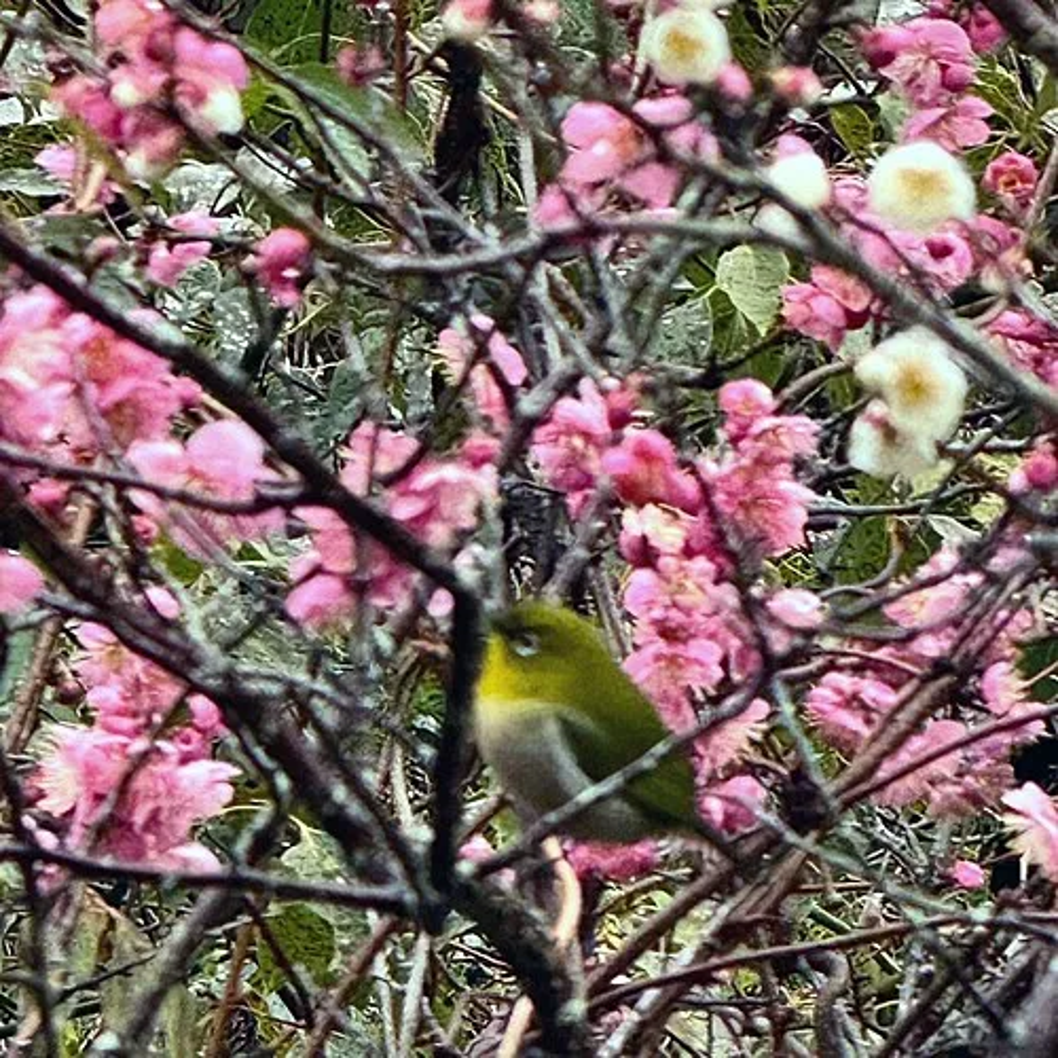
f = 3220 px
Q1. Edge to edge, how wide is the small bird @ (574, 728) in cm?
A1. about 4.5 cm

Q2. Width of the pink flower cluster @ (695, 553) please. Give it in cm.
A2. about 4.3 cm

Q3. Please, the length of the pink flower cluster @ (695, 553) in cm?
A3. about 11.5 cm

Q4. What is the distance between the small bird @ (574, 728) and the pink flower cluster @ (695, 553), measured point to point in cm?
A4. about 9.5 cm

